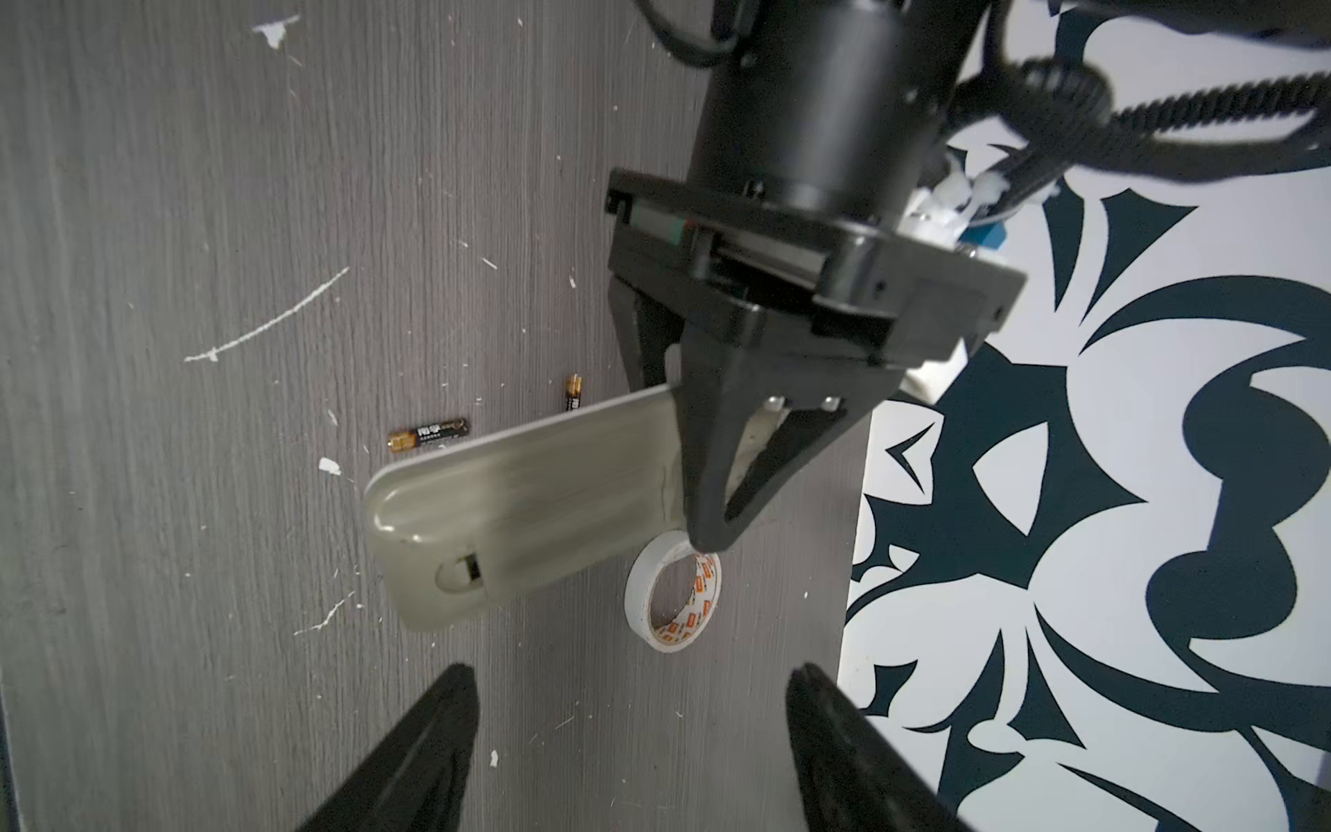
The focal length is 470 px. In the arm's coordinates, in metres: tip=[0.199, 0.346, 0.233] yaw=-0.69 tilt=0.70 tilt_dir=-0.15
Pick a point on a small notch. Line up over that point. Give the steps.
Small notch: at (461, 572)
Spot straight below the gripper: (532, 595)
Gap right in the picture ≈ -0.020 m
Gap up in the picture ≈ 0.011 m
Picture right, in the arm's axes = (cos(yaw), sin(yaw)) = (cos(-0.69), sin(-0.69)) = (0.771, -0.637)
Picture up, in the arm's axes = (-sin(yaw), cos(yaw)) = (0.637, 0.771)
Move = gap right × picture right + gap up × picture up = -0.020 × (0.771, -0.637) + 0.011 × (0.637, 0.771) = (-0.008, 0.021) m
New position = tip + move = (0.199, 0.346) + (-0.008, 0.021) = (0.191, 0.367) m
Distance to move = √((-0.008)² + 0.021²) = 0.022 m
Lined up already (within 0.02 m)? 0.022 ≥ 0.02, so no
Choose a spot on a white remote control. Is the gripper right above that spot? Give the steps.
White remote control: at (525, 503)
Spot straight below the gripper: (532, 595)
Gap right in the picture ≈ -0.004 m
Gap up in the picture ≈ 0.027 m
Picture right, in the arm's axes = (cos(yaw), sin(yaw)) = (cos(-0.69), sin(-0.69)) = (0.771, -0.637)
Picture up, in the arm's axes = (-sin(yaw), cos(yaw)) = (0.637, 0.771)
Move = gap right × picture right + gap up × picture up = -0.004 × (0.771, -0.637) + 0.027 × (0.637, 0.771) = (0.014, 0.023) m
New position = tip + move = (0.199, 0.346) + (0.014, 0.023) = (0.213, 0.369) m
Distance to move = √(0.014² + 0.023²) = 0.027 m
Lined up (within 0.02 m)? 0.027 ≥ 0.02, so no
